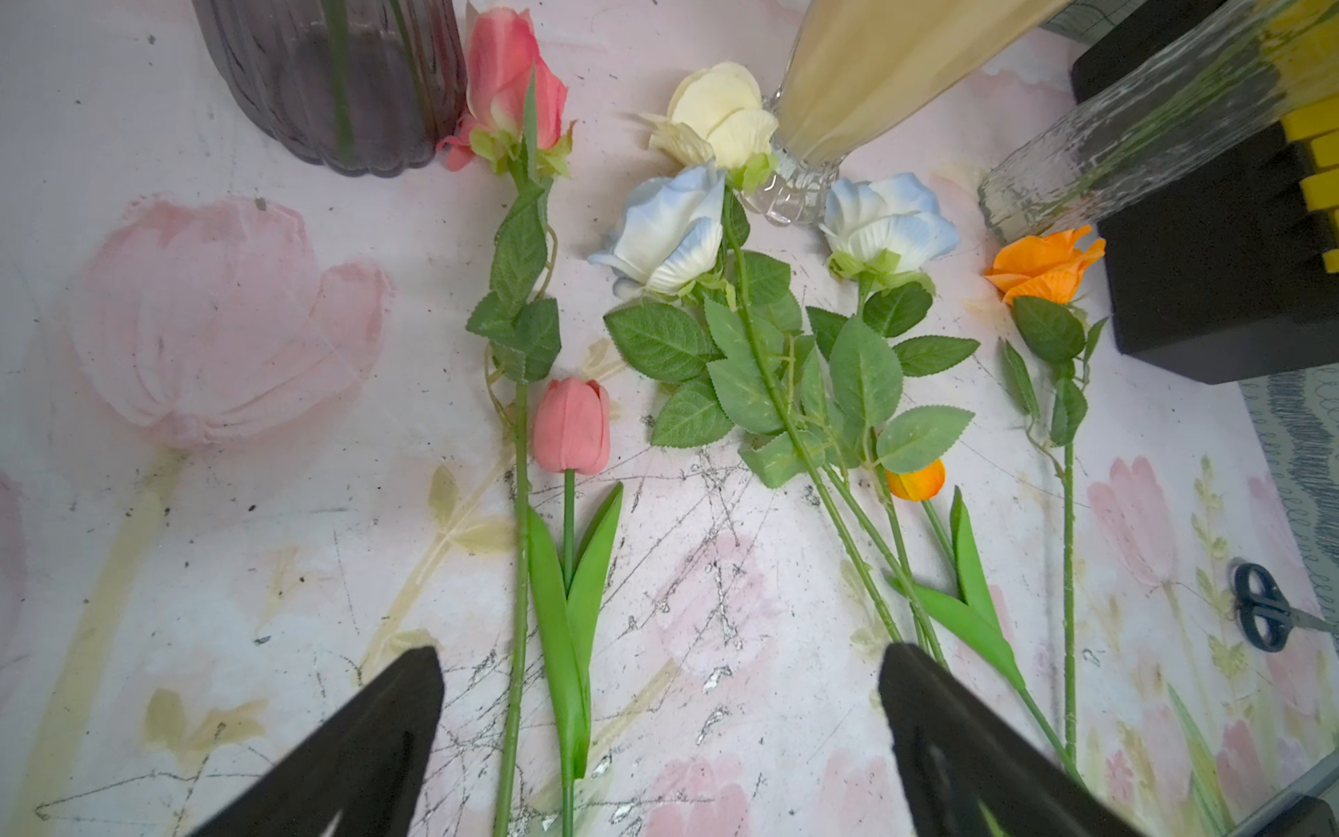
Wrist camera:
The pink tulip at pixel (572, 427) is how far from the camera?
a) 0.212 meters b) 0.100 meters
a)

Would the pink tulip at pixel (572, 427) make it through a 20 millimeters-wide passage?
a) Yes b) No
b)

